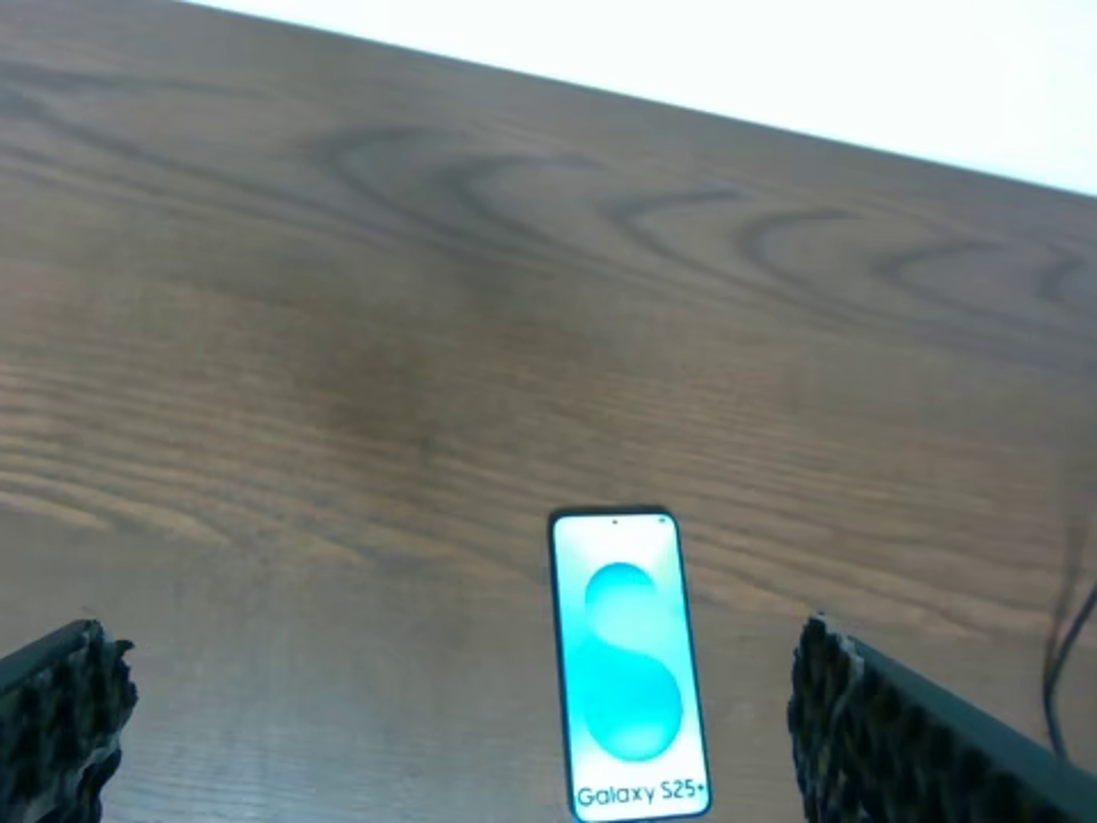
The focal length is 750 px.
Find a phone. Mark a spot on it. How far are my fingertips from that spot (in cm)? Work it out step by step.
Where the fingertips would meet: at (460, 674), depth: about 9.5 cm
Phone: at (622, 602), depth: about 40.7 cm
Forward = object depth - fingertip depth = 40.7 - 9.5 = 31.2 cm
Right of the fingertips: about 8.6 cm
Down from the fingertips: about 7.1 cm
Total distance = sqrt(forward^2 + right^2 + down^2) = sqrt(31.2^2 + 8.6^2 + 7.1^2) = 33.1 cm
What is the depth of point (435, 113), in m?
0.50
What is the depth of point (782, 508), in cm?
44.9
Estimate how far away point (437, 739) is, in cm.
37.7
